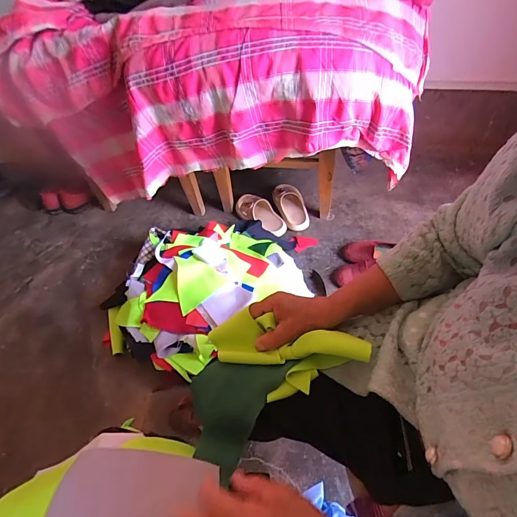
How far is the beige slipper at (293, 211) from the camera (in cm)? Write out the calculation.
Edge pixels: (279, 184), (303, 231)
Physical size across the line of sight: about 18.5 cm
Size in pixels = sqrt((303 - 279)^2 + (231 - 184)^2) = 53 px
Focal length: about 340 px
Depth = focal length * physical size / size in pixels = 340 * 18.5 / 53 = 118.7 cm
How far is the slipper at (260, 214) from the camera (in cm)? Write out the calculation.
Edge pixels: (235, 203), (287, 228)
Physical size across the line of sight: about 20.0 cm
Size in pixels = sqrt((287 - 235)^2 + (228 - 203)^2) = 58 px
Depth = focal length * physical size / size in pixels = 340 * 20.0 / 58 = 117.2 cm
